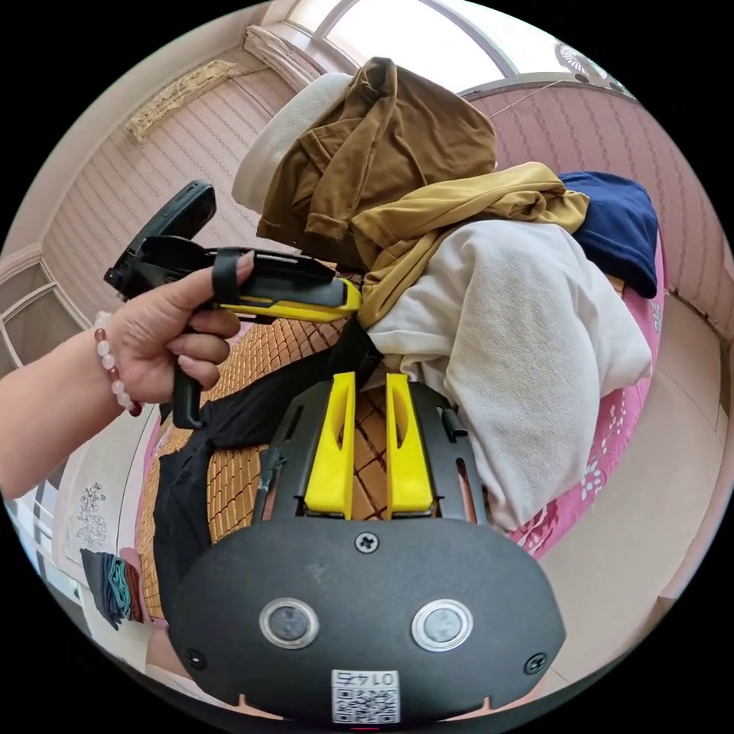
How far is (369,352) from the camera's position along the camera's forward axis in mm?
183

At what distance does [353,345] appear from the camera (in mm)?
195

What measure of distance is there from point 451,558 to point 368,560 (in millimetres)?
21

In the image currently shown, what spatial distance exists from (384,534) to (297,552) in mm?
23

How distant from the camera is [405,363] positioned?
17.3 centimetres

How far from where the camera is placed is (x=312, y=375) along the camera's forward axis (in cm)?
30.0

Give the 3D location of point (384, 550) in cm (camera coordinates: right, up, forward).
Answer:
(0.4, -4.3, 4.3)

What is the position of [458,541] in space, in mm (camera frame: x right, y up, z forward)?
(23, -43, 43)

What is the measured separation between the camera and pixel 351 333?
0.20 m

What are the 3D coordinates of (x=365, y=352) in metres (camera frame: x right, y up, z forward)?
(-0.002, 0.021, 0.185)

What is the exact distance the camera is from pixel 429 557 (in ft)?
0.13

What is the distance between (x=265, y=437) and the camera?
0.29 metres

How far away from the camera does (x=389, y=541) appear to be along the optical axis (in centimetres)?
4.5

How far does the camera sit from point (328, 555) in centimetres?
4.1
